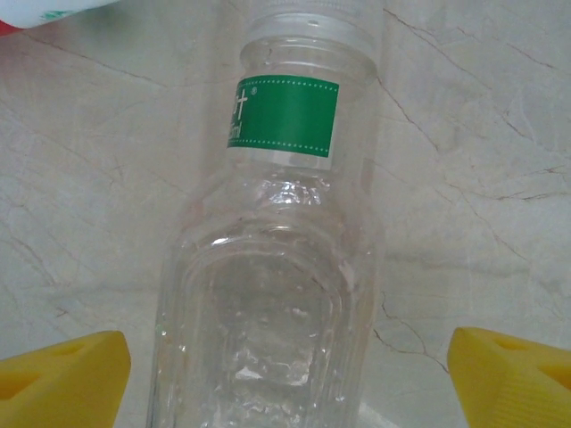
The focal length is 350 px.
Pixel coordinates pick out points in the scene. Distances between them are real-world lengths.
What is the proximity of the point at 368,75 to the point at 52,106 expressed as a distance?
130 millimetres

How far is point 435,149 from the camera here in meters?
0.126

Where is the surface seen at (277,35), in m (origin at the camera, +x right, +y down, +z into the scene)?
(-0.001, -0.047, 0.091)

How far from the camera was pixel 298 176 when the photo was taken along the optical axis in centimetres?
9.1

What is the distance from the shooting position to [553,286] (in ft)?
0.406

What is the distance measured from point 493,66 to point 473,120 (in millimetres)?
20

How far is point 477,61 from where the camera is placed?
122mm

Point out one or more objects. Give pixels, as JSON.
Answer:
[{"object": "clear bottle", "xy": [272, 267]}]

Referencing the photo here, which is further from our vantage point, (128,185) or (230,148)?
(128,185)

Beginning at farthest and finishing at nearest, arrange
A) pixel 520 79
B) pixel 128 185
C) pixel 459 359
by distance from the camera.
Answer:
1. pixel 128 185
2. pixel 520 79
3. pixel 459 359

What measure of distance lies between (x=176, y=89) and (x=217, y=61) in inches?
0.78

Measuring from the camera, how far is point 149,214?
0.473ft

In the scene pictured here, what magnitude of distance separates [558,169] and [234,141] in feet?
0.369

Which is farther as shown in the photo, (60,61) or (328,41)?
(60,61)

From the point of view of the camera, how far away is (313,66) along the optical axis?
0.287 ft

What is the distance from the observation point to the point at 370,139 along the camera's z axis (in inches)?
5.09

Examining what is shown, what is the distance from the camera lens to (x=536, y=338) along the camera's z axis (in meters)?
0.126

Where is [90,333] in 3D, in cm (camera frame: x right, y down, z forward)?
(-8.4, 5.2, 15.3)
